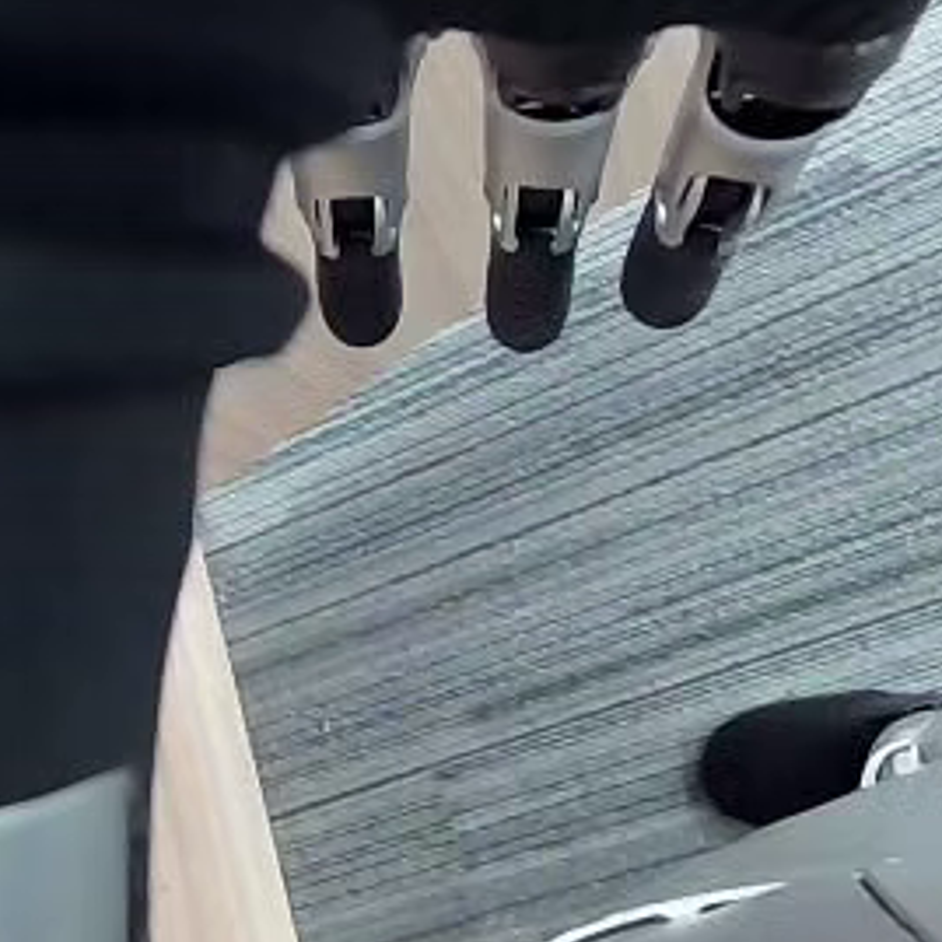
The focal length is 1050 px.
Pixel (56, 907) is 575 millimeters above the floor.
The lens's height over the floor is 627 millimeters.
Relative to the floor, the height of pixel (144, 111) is 587 millimeters.
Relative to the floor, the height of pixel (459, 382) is 0 millimeters.
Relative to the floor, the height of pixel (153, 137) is 586 millimeters.
